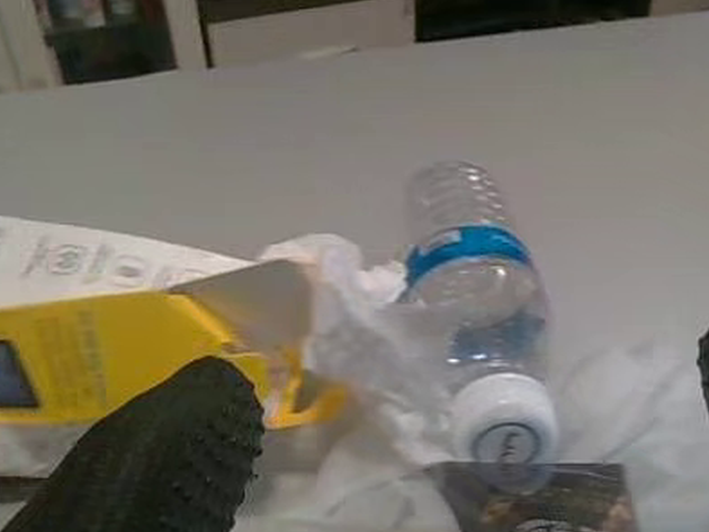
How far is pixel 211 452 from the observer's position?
8.4 centimetres

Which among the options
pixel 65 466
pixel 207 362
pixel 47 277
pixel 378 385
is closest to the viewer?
pixel 65 466

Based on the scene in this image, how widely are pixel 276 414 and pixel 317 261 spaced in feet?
0.15

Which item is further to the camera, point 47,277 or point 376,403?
point 47,277

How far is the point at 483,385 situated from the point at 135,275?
0.13 m

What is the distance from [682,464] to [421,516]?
0.244 feet

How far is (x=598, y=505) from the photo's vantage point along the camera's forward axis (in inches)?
6.79

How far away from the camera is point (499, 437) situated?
194 mm

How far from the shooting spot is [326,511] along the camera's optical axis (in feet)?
0.63

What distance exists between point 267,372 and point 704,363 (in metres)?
0.12

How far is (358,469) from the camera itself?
19.9 centimetres

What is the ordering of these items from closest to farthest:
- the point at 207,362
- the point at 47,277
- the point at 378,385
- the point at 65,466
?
the point at 65,466
the point at 207,362
the point at 378,385
the point at 47,277

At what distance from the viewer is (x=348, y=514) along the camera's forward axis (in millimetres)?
191

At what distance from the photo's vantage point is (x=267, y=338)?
7.80 inches

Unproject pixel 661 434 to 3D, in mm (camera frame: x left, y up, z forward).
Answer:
(-87, -48, 199)

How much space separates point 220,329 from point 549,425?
0.301ft

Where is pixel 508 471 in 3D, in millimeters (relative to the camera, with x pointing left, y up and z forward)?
(-41, -55, 190)

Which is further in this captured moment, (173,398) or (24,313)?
(24,313)

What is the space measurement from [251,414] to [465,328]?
156 millimetres

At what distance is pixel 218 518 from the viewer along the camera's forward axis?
0.09m

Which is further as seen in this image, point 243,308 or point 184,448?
point 243,308

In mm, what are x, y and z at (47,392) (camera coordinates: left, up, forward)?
(84, -35, 209)

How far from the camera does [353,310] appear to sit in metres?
0.18
